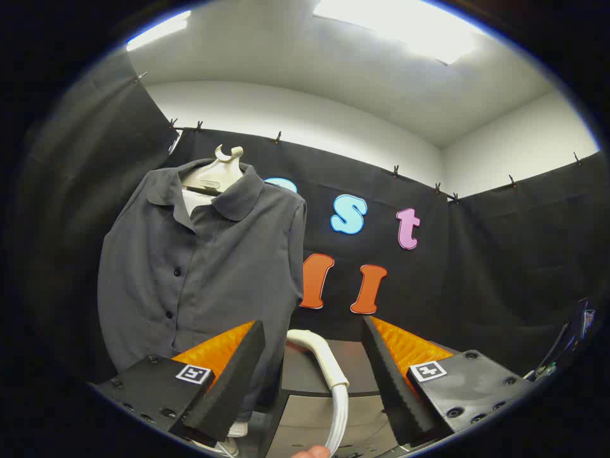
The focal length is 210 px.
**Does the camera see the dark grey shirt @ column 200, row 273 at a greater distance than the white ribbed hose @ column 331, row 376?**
yes

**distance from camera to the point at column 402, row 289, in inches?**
43.4 in

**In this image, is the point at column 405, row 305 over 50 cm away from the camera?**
yes

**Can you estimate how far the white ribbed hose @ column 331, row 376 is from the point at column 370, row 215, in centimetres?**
104.2 cm

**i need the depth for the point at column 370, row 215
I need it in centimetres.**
118.0 cm

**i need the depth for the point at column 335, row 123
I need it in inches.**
78.9 in

